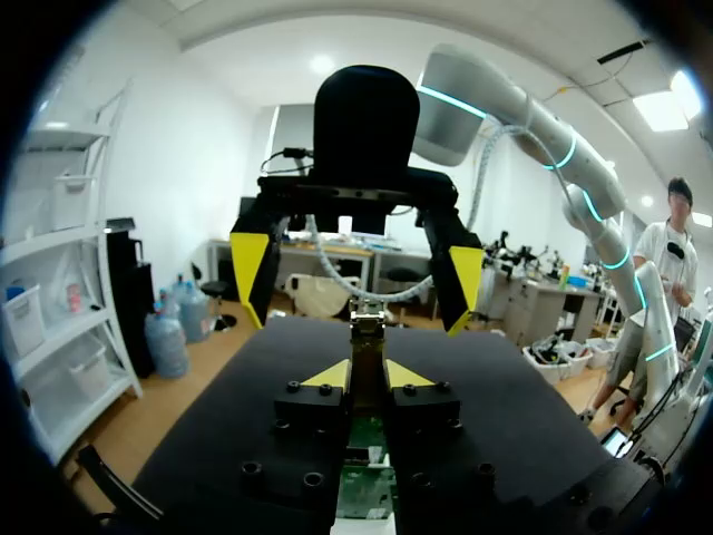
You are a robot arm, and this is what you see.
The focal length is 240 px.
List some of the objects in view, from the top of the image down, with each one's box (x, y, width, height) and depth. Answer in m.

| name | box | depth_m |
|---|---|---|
| gray desk | [207, 240, 167, 51] | 2.199 |
| black office chair | [192, 263, 45, 69] | 1.676 |
| black office chair | [385, 266, 41, 62] | 2.386 |
| gray desk | [505, 280, 95, 67] | 1.510 |

